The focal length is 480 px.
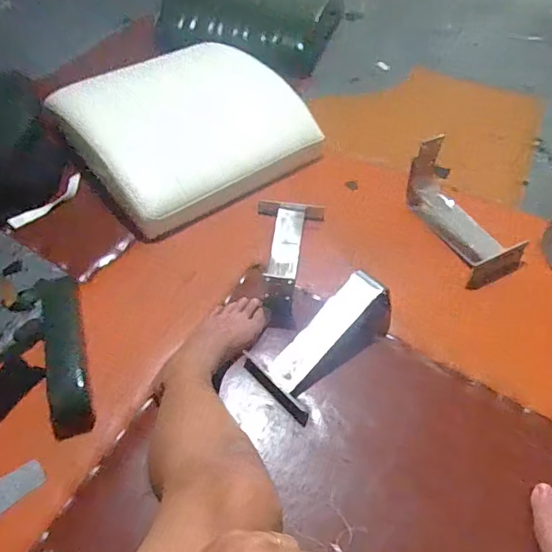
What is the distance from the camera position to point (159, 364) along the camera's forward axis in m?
0.813

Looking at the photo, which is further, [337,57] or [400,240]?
[337,57]

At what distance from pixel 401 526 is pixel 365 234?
57.8 centimetres

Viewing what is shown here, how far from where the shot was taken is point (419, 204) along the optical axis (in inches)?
41.96

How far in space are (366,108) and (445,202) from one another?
16.94 inches

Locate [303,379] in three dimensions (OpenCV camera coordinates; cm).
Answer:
(4.7, 17.3, 79.8)

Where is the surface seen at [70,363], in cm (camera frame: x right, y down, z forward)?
(-32.9, 14.0, 76.4)

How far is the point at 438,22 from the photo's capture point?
164.8cm

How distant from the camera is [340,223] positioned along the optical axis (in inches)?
41.82

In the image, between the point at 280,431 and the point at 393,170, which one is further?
the point at 393,170

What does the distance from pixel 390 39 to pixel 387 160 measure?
0.643 m

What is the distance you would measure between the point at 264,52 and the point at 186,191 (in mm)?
659

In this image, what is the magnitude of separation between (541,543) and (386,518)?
0.681ft

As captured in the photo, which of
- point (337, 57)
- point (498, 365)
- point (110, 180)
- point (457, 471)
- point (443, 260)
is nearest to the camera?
point (457, 471)

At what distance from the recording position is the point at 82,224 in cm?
106.1

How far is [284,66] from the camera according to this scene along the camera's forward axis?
1.413 metres

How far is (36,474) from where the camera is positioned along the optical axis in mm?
709

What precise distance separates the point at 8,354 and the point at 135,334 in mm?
216

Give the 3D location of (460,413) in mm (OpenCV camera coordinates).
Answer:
(291, 217, 752)

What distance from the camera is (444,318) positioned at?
0.914m

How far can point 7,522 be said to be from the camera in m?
0.673

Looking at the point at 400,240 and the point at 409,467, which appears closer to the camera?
the point at 409,467

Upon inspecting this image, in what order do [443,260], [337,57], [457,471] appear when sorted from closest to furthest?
[457,471] → [443,260] → [337,57]
